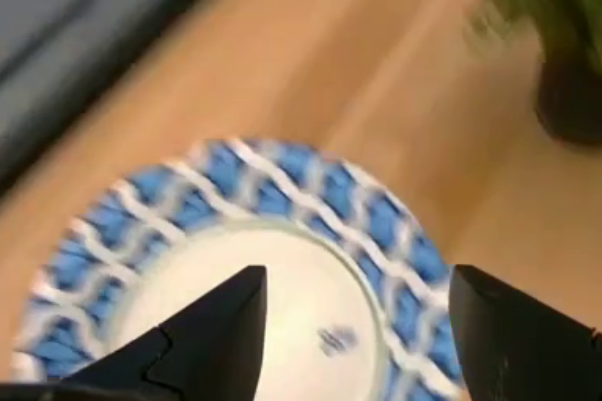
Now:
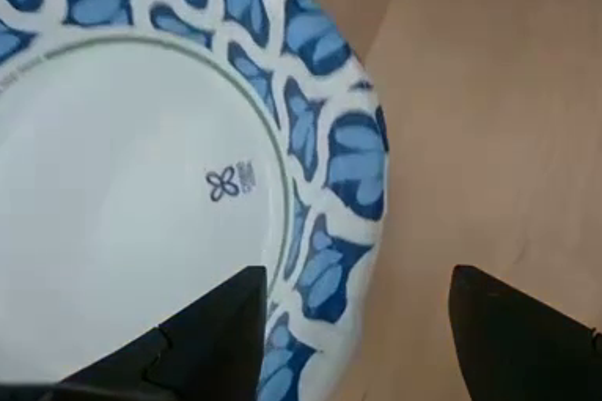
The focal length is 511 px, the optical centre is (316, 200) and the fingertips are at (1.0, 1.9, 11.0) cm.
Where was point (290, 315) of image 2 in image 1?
out of view
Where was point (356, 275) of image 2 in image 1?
out of view
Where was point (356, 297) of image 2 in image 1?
out of view
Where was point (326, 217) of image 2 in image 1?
[427, 380]
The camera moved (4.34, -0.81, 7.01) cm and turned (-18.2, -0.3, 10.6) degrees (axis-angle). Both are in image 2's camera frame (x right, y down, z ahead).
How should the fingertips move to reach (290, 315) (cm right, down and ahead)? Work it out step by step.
In image 1: out of view, so can't triangulate
Depth by eye: about 12.1 cm
Right of the camera = (x - centre x) * depth / focal length = (290 - 316) * 12.1 / 511 = -0.6 cm
Down from the camera = (y - centre y) * depth / focal length = (315 - 200) * 12.1 / 511 = 2.7 cm
Offset = (right, down, depth) - fingertips = (-0.6, 2.7, 12.1) - (1.0, 1.9, 11.0) = (-1.6, 0.8, 1.1) cm
Between the fingers? maybe
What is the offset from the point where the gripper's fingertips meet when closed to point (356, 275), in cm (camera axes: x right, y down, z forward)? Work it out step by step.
In image 1: out of view, so can't triangulate
Depth by eye: about 11.3 cm
Right of the camera = (x - centre x) * depth / focal length = (356 - 316) * 11.3 / 511 = 0.9 cm
Down from the camera = (y - centre y) * depth / focal length = (275 - 200) * 11.3 / 511 = 1.7 cm
Offset = (right, down, depth) - fingertips = (0.9, 1.7, 11.3) - (1.0, 1.9, 11.0) = (-0.1, -0.2, 0.3) cm
Between the fingers? yes
